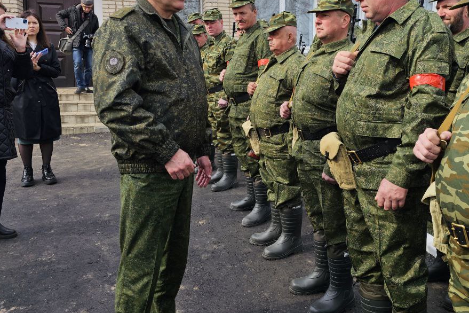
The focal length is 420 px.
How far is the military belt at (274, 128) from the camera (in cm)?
402.0
